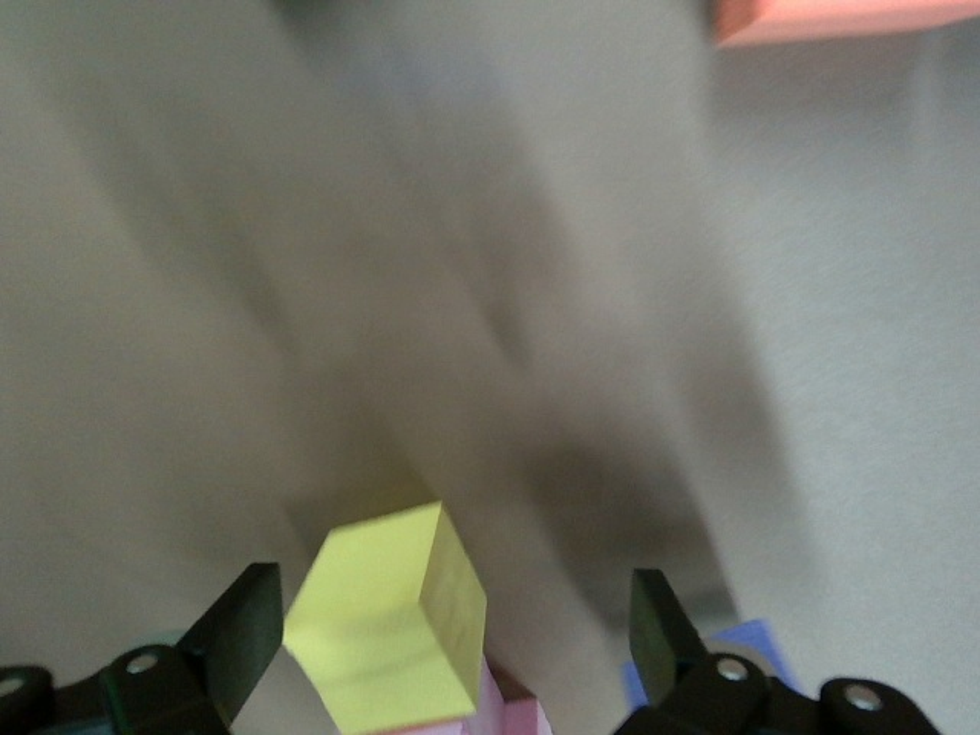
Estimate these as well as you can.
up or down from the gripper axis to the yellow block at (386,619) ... down
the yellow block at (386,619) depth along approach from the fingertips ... 2.0 in
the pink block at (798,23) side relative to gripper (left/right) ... right
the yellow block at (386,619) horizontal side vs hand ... left
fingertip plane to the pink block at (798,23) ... 0.3 in
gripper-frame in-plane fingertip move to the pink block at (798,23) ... 3.6 in to the right, 6.1 in up
